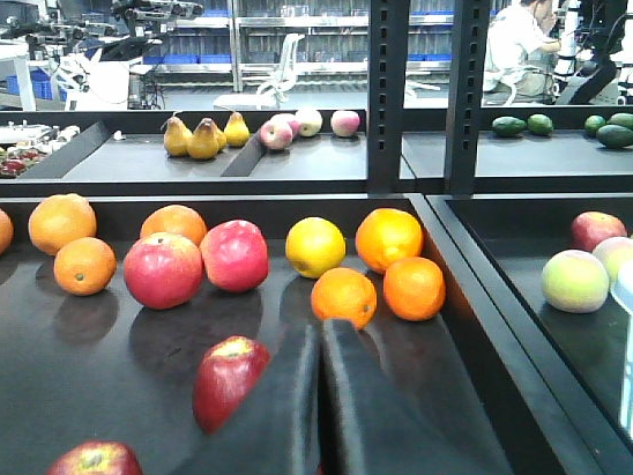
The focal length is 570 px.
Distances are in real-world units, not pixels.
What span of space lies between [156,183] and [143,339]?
1.366ft

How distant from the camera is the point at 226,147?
4.959 feet

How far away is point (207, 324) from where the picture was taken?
0.674 meters

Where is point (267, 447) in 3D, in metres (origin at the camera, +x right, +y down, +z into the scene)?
(-0.006, 0.026, 0.073)

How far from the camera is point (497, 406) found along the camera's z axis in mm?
498

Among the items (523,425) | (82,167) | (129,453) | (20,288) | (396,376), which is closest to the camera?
(129,453)

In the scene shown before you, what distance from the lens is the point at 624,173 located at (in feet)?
3.250

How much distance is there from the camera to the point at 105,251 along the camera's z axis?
74.2cm

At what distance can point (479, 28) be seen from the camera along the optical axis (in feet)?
2.707

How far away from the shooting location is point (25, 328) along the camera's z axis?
2.188 ft

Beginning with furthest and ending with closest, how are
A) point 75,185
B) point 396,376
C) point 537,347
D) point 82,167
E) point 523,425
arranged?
1. point 82,167
2. point 75,185
3. point 396,376
4. point 537,347
5. point 523,425

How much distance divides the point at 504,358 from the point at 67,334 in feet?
1.541

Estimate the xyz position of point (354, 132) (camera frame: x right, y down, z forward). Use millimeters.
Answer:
(106, -293, 1584)

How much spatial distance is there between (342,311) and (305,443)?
1.802 ft

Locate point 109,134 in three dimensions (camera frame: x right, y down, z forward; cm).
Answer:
(-58.4, -29.0, 161.3)

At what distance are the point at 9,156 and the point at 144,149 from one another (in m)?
0.311

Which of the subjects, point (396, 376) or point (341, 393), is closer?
point (341, 393)

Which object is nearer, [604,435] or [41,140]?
[604,435]

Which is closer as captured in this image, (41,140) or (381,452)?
(381,452)

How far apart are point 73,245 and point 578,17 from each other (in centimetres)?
255.0

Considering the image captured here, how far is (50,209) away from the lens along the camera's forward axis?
0.821 m

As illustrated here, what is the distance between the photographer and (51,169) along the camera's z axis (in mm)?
1223

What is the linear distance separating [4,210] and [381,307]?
605mm
